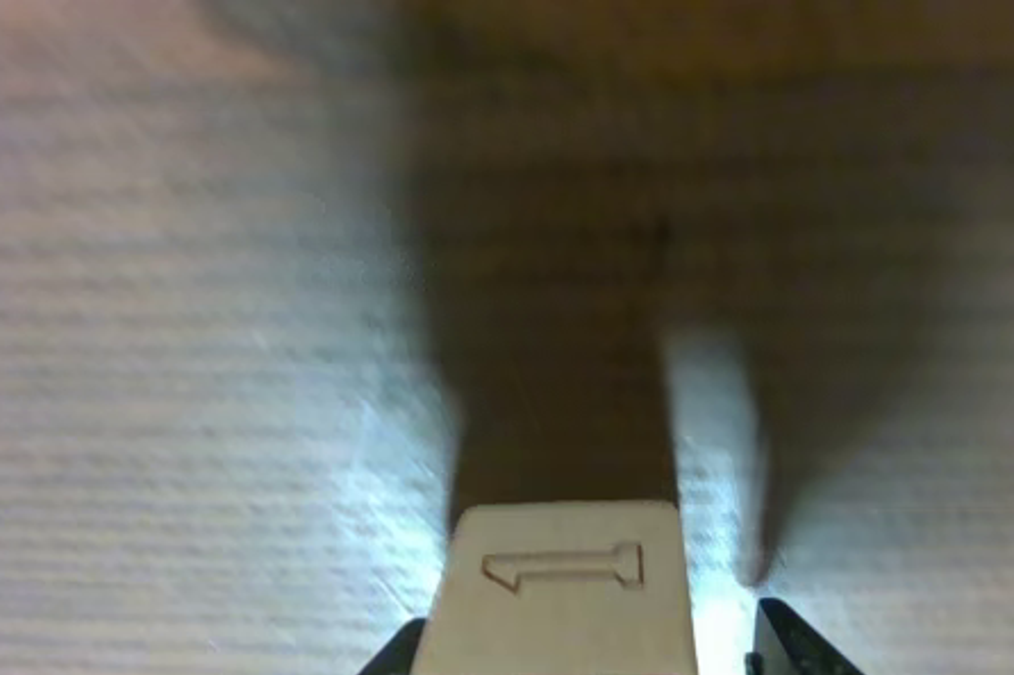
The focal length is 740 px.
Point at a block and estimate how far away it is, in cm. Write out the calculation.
Location: (553, 673)
Endpoints: (417, 660), (694, 660)
Apparent span = 694 - 417 = 277 px
Physical span ≈ 3.0 cm
Distance = focal length × physical span / apparent span = 740 × 3.0 / 277 = 8.0 cm
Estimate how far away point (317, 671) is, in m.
0.12
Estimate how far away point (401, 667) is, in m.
0.08
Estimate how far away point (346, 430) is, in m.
0.10
